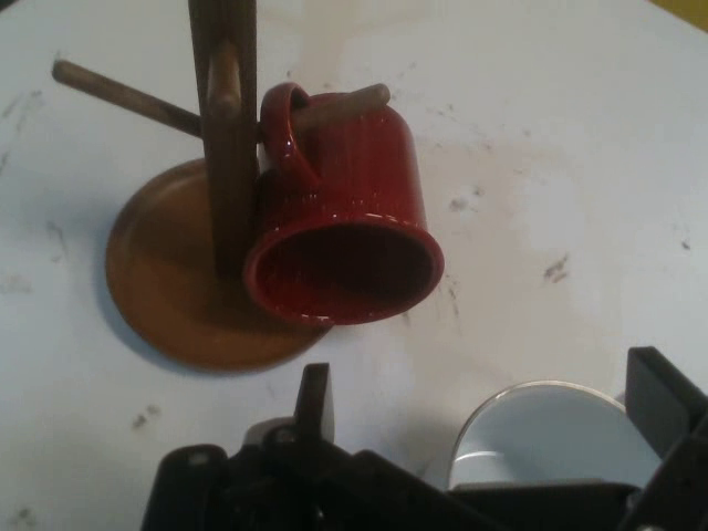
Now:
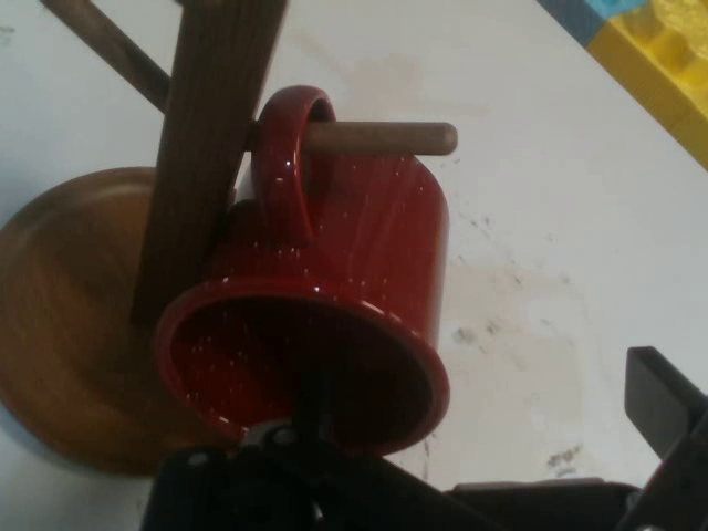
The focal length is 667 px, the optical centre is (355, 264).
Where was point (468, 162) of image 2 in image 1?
[422, 61]
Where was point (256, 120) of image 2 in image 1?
[258, 121]
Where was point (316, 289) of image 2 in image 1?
[334, 216]
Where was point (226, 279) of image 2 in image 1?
[277, 228]
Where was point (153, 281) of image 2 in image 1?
[225, 243]
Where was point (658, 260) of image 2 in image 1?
[602, 87]
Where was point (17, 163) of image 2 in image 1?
[92, 190]
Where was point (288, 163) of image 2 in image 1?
[288, 143]
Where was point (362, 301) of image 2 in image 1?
[365, 213]
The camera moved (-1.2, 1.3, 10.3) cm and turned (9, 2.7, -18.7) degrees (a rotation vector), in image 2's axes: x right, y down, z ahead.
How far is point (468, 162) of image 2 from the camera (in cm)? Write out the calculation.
In image 1: (422, 61)
Lens distortion: small
Without the rotation = (422, 61) rotated by (-9, -2.7, 18.7) degrees = (432, 196)
Parallax in x = 432 - 468 = -36 px
Pixels from centre = 432 - 355 = 77 px
Depth = (focal length · move right - pixels from centre · move ahead) / parallax = (667 · (-1.2) - 77 · 10.3) / (-36) = (-800.4 - 793.1) / (-36) = -1593.5 / (-36) = 44.3 cm
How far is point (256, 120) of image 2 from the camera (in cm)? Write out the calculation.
In image 1: (258, 121)
Lens distortion: small
Without the rotation = (258, 121) rotated by (-9, -2.7, 18.7) degrees = (262, 198)
Parallax in y = 198 - 120 = 78 px
Pixels from centre = 198 - 264 = -66 px
Depth = (focal length · move down - pixels from centre · move ahead) / parallax = (667 · 1.3 - (-66) · 10.3) / 78 = (867.1 - (-679.8)) / 78 = 1546.9 / 78 = 19.8 cm
